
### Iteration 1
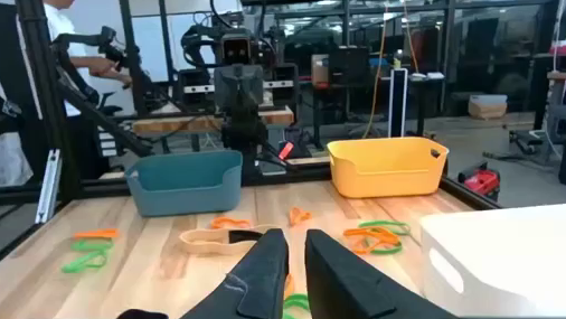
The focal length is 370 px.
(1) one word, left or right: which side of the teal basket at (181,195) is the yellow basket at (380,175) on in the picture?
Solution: Right.

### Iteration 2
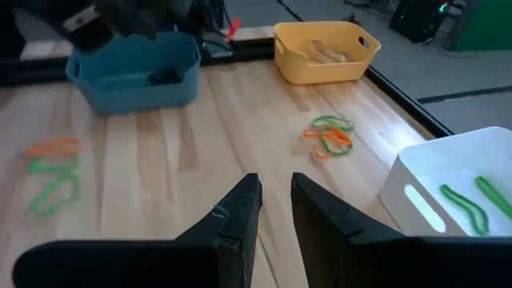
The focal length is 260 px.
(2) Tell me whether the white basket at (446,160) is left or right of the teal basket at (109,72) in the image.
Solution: Right.

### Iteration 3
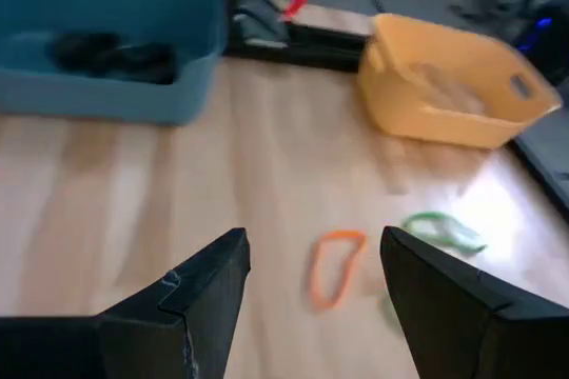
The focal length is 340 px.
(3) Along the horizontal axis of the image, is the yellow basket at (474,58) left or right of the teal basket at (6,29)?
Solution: Right.
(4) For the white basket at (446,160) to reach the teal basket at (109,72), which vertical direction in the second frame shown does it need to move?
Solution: Up.
